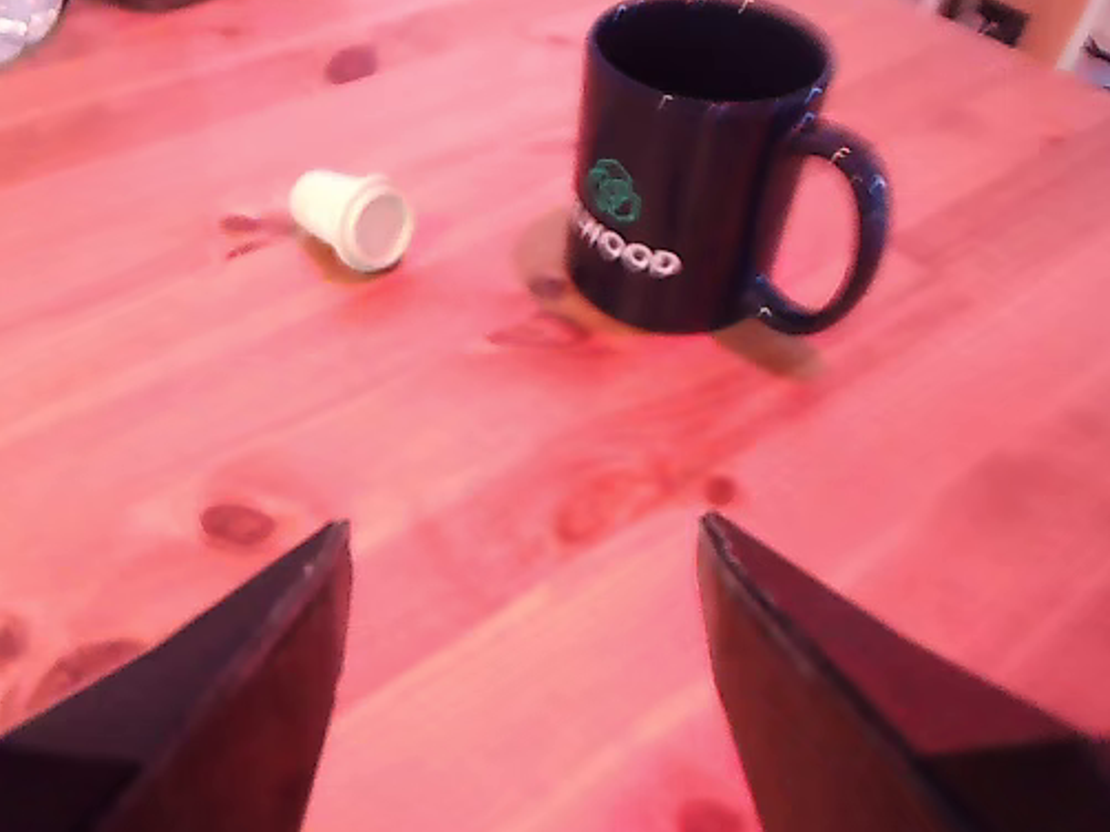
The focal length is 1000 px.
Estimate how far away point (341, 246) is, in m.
0.375
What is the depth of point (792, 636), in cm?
9.6
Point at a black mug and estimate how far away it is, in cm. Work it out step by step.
Pixel: (702, 140)
Endpoints: (577, 159), (880, 164)
Apparent span = sqrt((880 - 577)^2 + (164 - 159)^2) = 303 px
True span ≈ 9.8 cm
Depth = focal length * true span / apparent span = 1000 * 9.8 / 303 = 32.3 cm
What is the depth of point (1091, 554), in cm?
30.2
